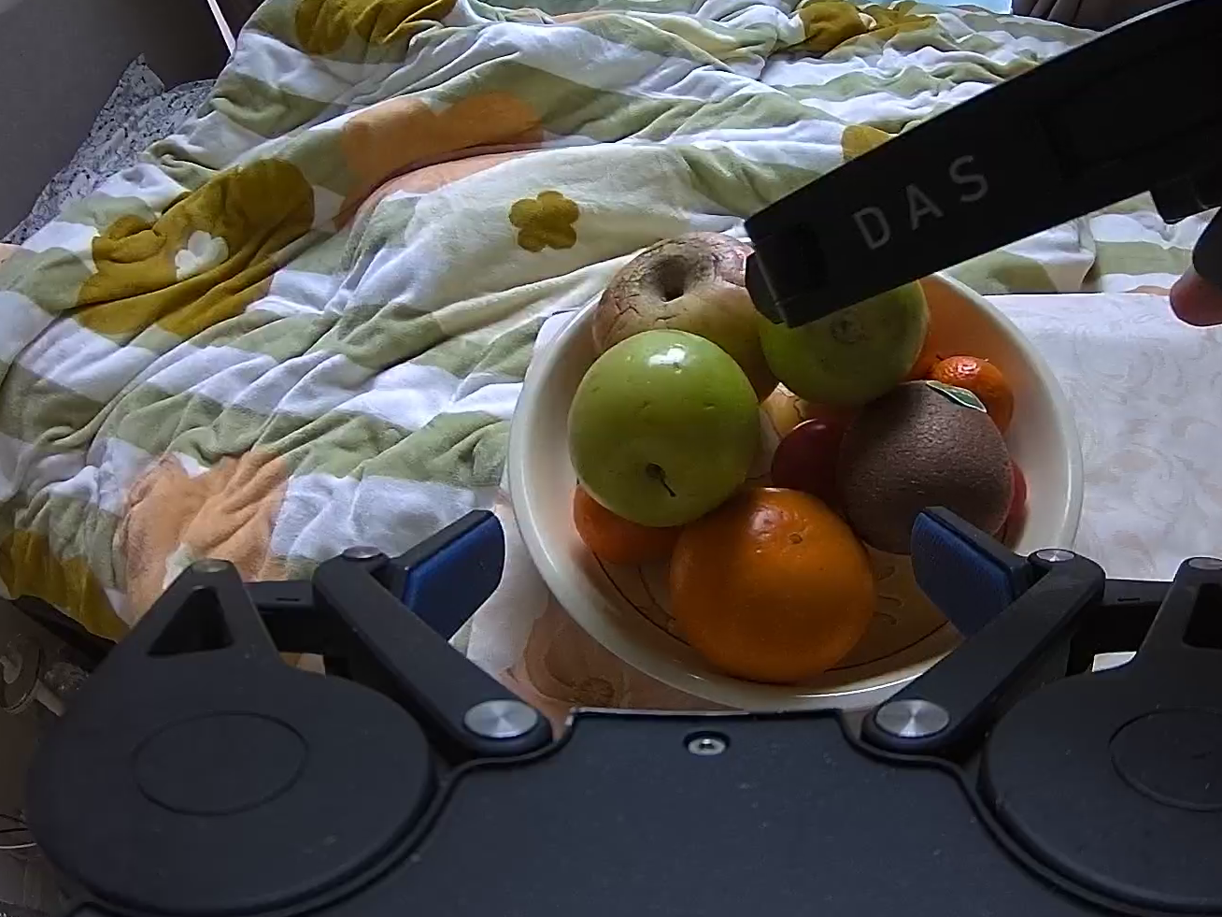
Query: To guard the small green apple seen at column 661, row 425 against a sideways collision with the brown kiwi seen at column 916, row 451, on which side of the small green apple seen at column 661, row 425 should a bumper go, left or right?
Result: Right
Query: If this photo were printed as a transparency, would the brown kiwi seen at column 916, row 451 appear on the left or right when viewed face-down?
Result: Left
